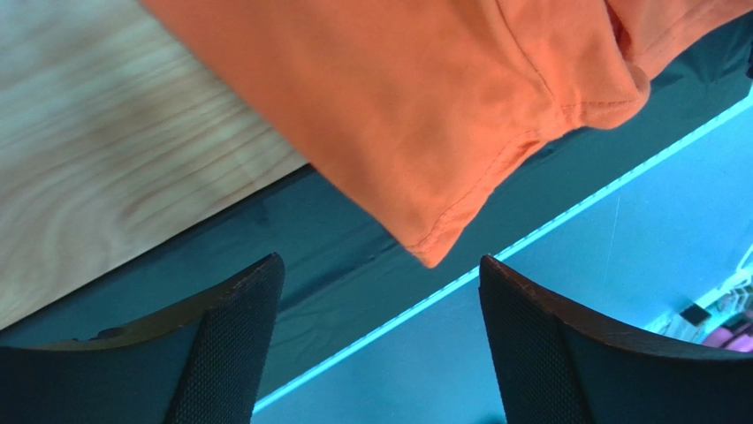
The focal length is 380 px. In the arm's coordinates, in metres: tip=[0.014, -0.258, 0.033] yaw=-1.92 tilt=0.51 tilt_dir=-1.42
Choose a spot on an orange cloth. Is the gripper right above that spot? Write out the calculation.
Orange cloth: pixel (416, 92)
Where the gripper would land: (348, 216)
Offset right in the image ≈ 0.028 m
Offset up in the image ≈ 0.055 m
Image right, in the arm's axes = (cos(yaw), sin(yaw)) = (cos(-1.92), sin(-1.92)) = (-0.342, -0.940)
Image up, in the arm's axes = (-sin(yaw), cos(yaw)) = (0.940, -0.342)
Move = offset right * image right + offset up * image up = 0.028 * (-0.342, -0.940) + 0.055 * (0.940, -0.342) = (0.042, -0.045) m
Goal = tip + move = (0.014, -0.258) + (0.042, -0.045) = (0.056, -0.303) m
Length of the move = sqrt(0.042^2 + (-0.045)^2) = 0.062 m
Lined up (within 0.02 m)? 0.062 >= 0.02, so no
